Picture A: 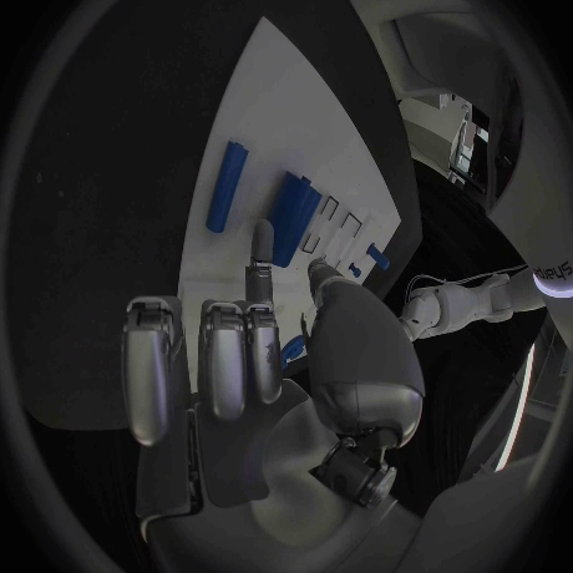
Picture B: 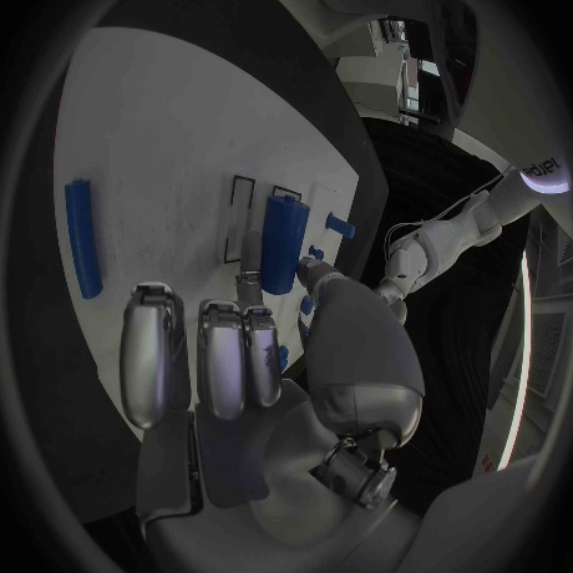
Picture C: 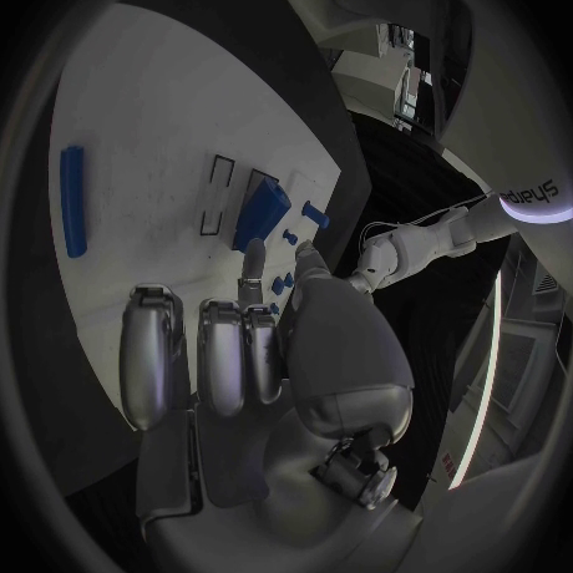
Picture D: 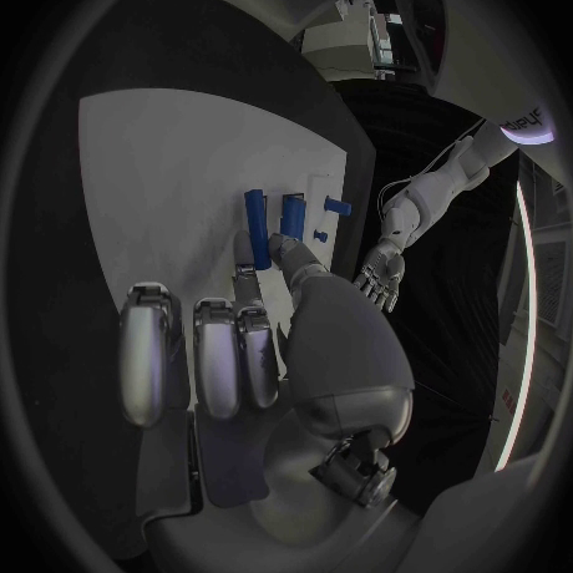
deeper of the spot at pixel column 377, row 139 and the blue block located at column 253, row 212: spot at pixel column 377, row 139
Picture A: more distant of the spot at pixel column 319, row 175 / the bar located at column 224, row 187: spot at pixel column 319, row 175
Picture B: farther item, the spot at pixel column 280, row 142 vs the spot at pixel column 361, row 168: spot at pixel column 361, row 168
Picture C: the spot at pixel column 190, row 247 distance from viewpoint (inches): 5.4
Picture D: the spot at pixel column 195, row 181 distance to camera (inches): 3.8
